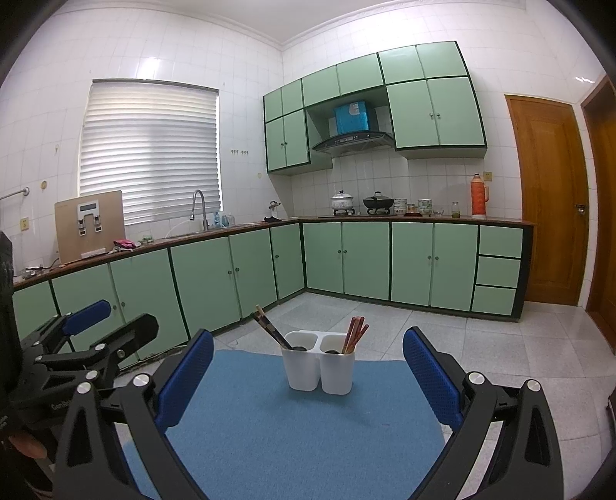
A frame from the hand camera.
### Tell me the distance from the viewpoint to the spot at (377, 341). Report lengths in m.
1.51 metres

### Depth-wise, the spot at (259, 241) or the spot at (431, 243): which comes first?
the spot at (431, 243)

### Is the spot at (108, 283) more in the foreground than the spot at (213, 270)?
yep

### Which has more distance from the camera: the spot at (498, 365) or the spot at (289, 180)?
the spot at (289, 180)

